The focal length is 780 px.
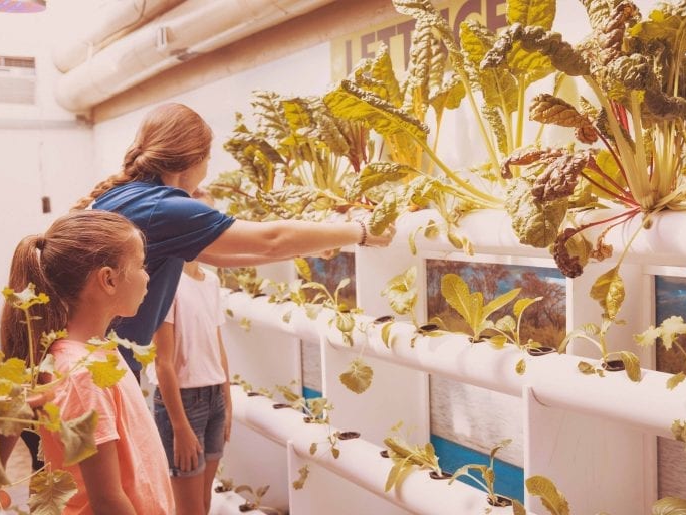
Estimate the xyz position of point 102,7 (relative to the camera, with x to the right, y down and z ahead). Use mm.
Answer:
(-1346, -1400, 4336)

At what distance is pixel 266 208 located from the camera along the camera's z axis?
2.40 meters

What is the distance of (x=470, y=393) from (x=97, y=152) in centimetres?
400

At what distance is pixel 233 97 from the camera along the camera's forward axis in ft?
11.7

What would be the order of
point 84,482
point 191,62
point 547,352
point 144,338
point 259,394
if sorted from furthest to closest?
point 191,62 > point 259,394 > point 144,338 > point 547,352 > point 84,482

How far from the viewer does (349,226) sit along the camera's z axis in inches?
80.1

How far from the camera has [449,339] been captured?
6.18 feet

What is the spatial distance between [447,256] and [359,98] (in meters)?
0.86

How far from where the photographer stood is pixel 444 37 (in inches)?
70.1

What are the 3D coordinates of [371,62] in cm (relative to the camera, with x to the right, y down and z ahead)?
(7, -51, 206)

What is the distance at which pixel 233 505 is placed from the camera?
9.45ft

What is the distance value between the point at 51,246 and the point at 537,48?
3.20ft

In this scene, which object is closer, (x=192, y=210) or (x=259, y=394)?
(x=192, y=210)

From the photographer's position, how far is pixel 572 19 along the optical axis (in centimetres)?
195

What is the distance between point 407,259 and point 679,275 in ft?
2.77

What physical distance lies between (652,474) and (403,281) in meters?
0.74

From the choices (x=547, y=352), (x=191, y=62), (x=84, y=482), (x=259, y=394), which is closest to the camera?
(x=84, y=482)

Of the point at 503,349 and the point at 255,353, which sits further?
the point at 255,353

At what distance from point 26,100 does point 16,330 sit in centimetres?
431

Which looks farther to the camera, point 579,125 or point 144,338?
point 144,338

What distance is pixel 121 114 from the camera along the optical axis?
16.5 ft

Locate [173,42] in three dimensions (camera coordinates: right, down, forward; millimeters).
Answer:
(-792, -1001, 3615)

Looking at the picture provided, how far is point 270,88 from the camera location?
3.27 metres
